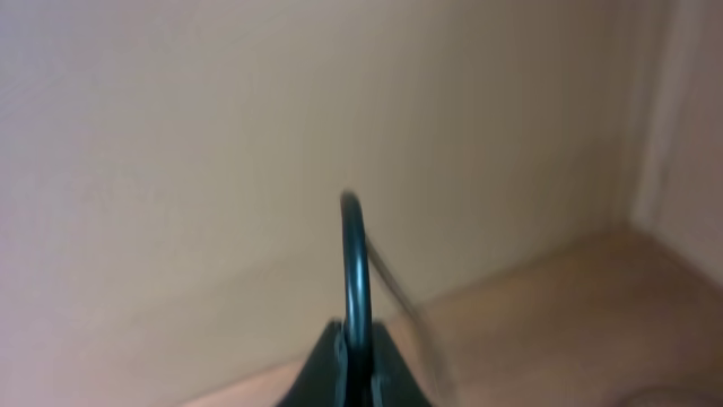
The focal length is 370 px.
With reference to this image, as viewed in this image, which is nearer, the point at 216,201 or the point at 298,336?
the point at 216,201

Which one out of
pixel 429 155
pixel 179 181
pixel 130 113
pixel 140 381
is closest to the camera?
pixel 130 113

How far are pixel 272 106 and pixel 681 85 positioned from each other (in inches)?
16.64

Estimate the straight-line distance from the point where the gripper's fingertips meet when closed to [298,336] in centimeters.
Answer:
50.1

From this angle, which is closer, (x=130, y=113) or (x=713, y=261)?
(x=130, y=113)

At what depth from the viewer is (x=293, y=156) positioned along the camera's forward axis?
1.271 ft

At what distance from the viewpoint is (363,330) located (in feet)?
0.255

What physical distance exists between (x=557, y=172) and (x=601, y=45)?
158mm

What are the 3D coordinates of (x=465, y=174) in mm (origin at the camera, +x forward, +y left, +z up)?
(451, -133, 34)

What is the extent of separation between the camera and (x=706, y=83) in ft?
1.160

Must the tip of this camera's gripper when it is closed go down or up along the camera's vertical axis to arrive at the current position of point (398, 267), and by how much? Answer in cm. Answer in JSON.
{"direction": "down", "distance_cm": 5.7}

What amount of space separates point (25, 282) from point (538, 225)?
64.7cm

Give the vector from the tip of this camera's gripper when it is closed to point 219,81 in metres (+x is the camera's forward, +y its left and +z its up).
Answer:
(0.232, 0.124, 0.143)

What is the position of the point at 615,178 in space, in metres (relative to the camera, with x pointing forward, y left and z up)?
(0.504, -0.357, 0.034)

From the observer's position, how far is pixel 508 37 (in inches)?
14.30

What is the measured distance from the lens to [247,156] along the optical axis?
1.231 ft

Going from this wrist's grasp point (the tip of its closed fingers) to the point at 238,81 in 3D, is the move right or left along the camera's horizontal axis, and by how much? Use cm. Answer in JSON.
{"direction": "left", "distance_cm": 10.8}

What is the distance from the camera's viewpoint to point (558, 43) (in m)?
0.375

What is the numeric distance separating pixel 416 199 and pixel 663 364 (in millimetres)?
327

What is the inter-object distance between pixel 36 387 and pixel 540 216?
2.434 feet

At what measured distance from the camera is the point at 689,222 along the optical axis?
0.431m

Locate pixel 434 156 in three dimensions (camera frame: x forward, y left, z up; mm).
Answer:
(426, -89, 53)

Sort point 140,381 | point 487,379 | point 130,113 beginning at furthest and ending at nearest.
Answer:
point 140,381 → point 487,379 → point 130,113

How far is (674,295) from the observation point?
17.56 inches

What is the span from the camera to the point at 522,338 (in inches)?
18.55

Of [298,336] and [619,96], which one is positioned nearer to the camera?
[619,96]

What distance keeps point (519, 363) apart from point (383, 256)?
0.214 meters
